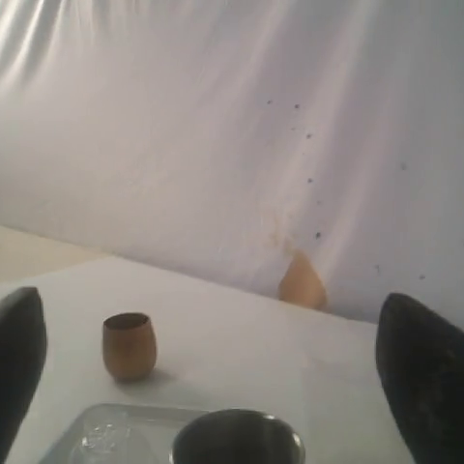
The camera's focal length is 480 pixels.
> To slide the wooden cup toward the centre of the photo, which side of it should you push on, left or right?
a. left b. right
a
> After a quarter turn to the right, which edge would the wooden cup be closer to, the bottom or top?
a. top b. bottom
a
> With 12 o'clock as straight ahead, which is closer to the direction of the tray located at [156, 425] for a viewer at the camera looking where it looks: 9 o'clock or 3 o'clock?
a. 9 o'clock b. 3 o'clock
a
